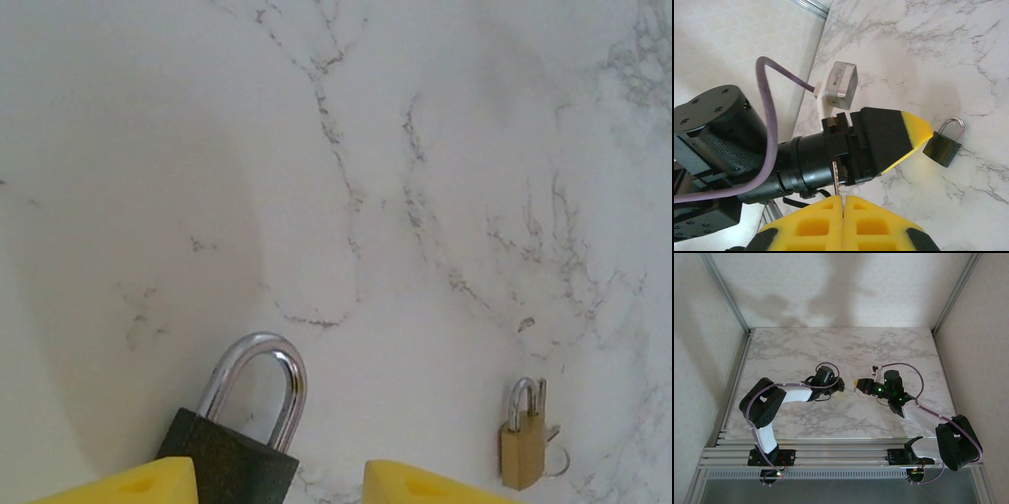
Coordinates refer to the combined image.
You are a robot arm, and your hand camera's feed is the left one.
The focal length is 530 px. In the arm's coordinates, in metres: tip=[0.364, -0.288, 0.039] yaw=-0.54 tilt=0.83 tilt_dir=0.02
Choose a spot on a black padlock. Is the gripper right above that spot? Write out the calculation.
Black padlock: at (234, 492)
Going straight down, the gripper lands at: (234, 465)
Gap right in the picture ~ 0.000 m
Gap up in the picture ~ -0.006 m
Picture right, in the arm's axes = (cos(yaw), sin(yaw)) = (cos(-0.54), sin(-0.54)) = (0.858, -0.514)
Picture up, in the arm's axes = (-sin(yaw), cos(yaw)) = (0.514, 0.858)
Move = gap right * picture right + gap up * picture up = 0.000 * (0.858, -0.514) + (-0.006) * (0.514, 0.858) = (-0.003, -0.005) m
Target = tip + move = (0.364, -0.288) + (-0.003, -0.005) = (0.361, -0.293) m
Distance to move = sqrt((-0.003)**2 + (-0.005)**2) = 0.006 m
Lined up (within 0.02 m)? 0.006 < 0.02, so yes
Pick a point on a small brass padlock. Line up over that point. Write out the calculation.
Small brass padlock: at (523, 453)
Going straight down, the gripper lands at: (234, 465)
Gap right in the picture ~ 0.145 m
Gap up in the picture ~ -0.033 m (measured parallel to the ground, though from here the point appears above the landing spot)
Picture right, in the arm's axes = (cos(yaw), sin(yaw)) = (cos(-0.54), sin(-0.54)) = (0.858, -0.514)
Picture up, in the arm's axes = (-sin(yaw), cos(yaw)) = (0.514, 0.858)
Move = gap right * picture right + gap up * picture up = 0.145 * (0.858, -0.514) + (-0.033) * (0.514, 0.858) = (0.107, -0.103) m
Target = tip + move = (0.364, -0.288) + (0.107, -0.103) = (0.471, -0.391) m
Distance to move = sqrt(0.107**2 + (-0.103)**2) = 0.149 m
Lined up already (within 0.02 m)? 0.149 >= 0.02, so no
